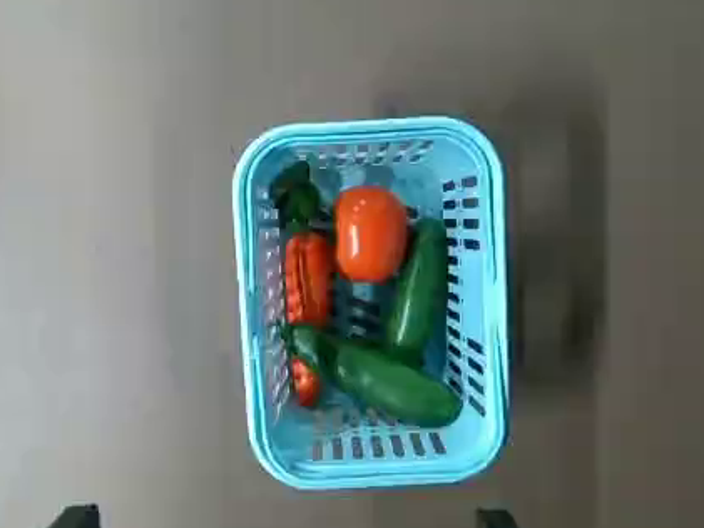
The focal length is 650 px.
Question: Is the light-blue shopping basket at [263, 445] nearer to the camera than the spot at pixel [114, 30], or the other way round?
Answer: light-blue shopping basket at [263, 445]

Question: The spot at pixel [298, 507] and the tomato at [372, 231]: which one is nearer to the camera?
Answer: tomato at [372, 231]

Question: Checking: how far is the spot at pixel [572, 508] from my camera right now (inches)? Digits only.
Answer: 25.9

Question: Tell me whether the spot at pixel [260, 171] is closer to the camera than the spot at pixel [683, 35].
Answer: yes

